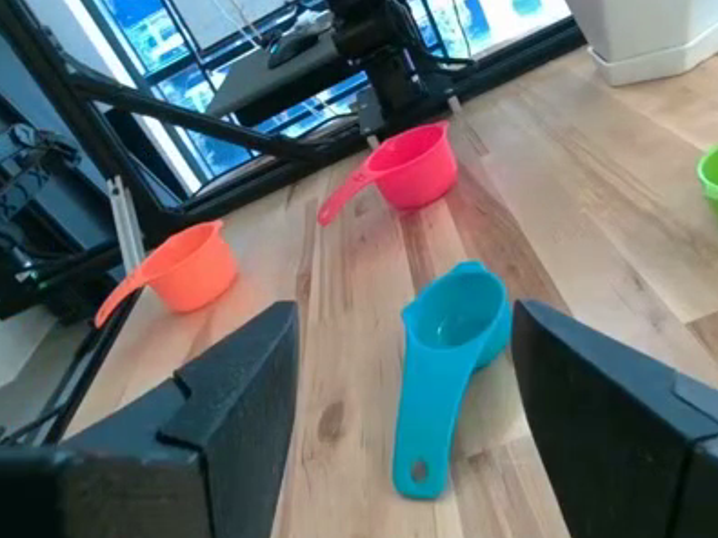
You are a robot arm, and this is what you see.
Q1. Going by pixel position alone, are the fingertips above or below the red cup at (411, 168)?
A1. below

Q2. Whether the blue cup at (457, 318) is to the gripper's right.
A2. yes

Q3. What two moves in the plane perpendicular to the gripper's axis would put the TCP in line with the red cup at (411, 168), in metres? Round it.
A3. right 0.03m / down 0.08m

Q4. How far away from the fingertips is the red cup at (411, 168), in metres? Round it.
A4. 0.40m

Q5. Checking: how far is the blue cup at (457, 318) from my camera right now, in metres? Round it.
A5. 0.35m

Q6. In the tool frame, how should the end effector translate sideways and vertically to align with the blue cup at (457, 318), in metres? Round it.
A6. right 0.05m / down 0.12m

